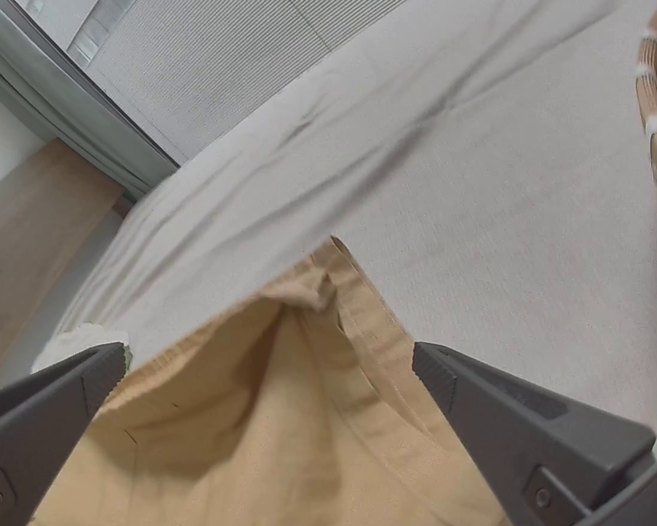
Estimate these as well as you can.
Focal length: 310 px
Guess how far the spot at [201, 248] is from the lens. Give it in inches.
Roughly 17.4 inches.

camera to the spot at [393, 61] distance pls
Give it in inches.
Approximately 17.5 inches.

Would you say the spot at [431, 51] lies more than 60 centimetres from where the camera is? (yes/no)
No.

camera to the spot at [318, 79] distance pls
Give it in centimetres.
Roughly 66.7 centimetres from the viewpoint.

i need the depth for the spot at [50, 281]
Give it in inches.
I'd say 30.3 inches.

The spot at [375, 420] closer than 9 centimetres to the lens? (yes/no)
No.

